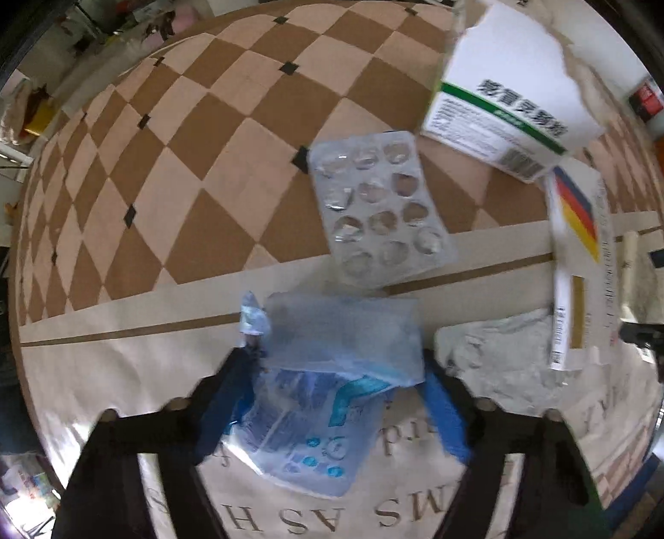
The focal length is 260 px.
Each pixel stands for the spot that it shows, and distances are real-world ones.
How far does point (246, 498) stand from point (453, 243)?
18.2 cm

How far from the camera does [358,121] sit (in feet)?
0.418

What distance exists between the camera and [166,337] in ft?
0.380

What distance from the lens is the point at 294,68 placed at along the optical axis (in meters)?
0.136

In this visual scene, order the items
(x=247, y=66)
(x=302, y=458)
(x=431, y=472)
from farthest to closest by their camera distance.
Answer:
1. (x=247, y=66)
2. (x=431, y=472)
3. (x=302, y=458)

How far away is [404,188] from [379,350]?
7.9 cm

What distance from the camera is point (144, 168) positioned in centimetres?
13.0

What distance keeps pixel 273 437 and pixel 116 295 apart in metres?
0.126

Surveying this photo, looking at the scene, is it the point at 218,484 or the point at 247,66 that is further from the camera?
the point at 247,66

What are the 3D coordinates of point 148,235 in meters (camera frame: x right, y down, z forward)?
(-0.106, -0.021, 0.123)

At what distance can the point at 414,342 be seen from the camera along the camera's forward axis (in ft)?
0.291

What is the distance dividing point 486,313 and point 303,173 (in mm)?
115

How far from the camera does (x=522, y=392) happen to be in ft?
0.349

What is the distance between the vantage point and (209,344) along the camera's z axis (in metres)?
0.115

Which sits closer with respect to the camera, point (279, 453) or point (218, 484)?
point (279, 453)

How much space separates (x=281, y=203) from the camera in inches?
4.84

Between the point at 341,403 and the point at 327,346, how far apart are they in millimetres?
23

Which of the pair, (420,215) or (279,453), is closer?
(279,453)

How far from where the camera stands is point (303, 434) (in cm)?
8.1

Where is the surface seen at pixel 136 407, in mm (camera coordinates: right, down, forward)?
(-120, 83, 110)

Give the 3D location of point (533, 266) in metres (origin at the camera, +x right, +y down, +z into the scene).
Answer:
(0.114, -0.003, 0.115)

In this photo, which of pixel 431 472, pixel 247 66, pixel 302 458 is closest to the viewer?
pixel 302 458

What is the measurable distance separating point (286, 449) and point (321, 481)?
0.021 meters
